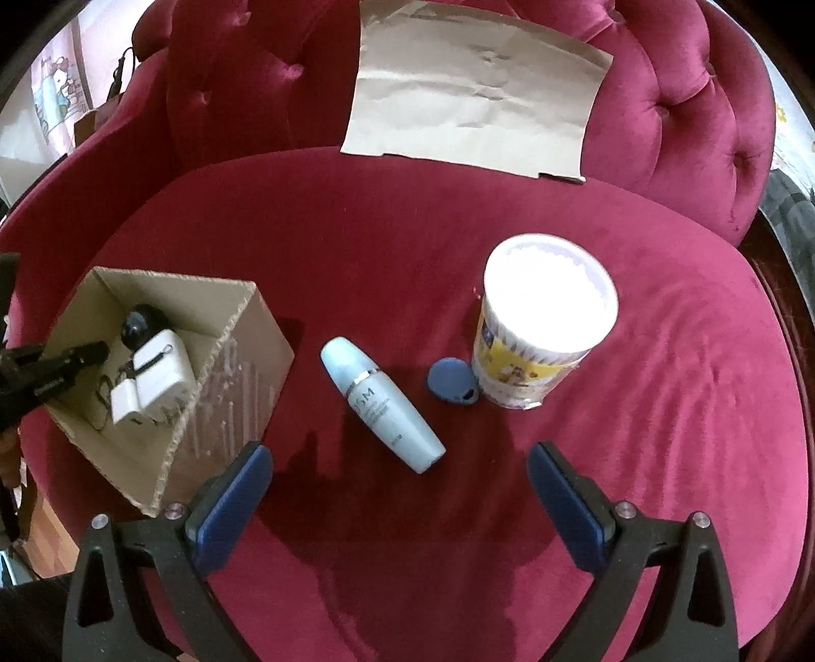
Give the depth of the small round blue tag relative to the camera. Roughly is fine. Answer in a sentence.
The camera is 0.18 meters from the small round blue tag.
